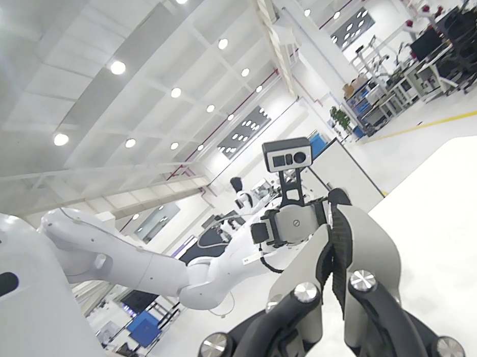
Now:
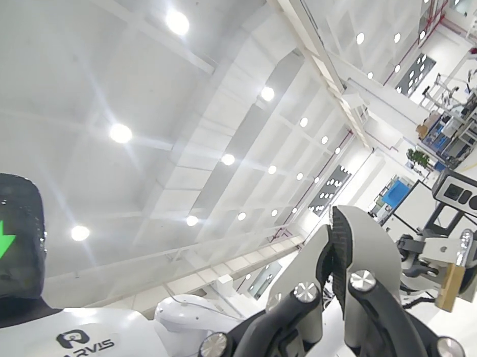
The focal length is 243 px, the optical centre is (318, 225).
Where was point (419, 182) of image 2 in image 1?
[336, 141]
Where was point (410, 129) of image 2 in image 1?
[338, 86]
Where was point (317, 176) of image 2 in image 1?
[231, 113]
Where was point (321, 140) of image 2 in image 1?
[241, 71]
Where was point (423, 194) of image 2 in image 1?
[338, 153]
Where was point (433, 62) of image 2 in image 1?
[372, 21]
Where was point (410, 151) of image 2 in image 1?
[334, 108]
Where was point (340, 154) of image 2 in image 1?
[261, 94]
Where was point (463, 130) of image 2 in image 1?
[384, 101]
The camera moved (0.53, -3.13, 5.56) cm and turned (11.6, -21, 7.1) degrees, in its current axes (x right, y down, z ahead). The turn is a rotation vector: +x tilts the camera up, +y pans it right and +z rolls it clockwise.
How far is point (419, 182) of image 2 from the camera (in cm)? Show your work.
In image 1: (336, 141)
Lens distortion: small
With the camera's turn undone = (336, 141) rotated by (-11.6, 21, -7.1) degrees = (421, 181)
Shift in x = 421 − 419 = 2 px, too small to triangulate
Estimated depth ≈ 233.5 cm
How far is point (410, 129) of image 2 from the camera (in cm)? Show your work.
In image 1: (338, 86)
Lens distortion: small
With the camera's turn undone = (338, 86) rotated by (-11.6, 21, -7.1) degrees = (413, 130)
Shift in x = 413 − 410 = 3 px, too small to triangulate
Estimated depth ≈ 530.0 cm
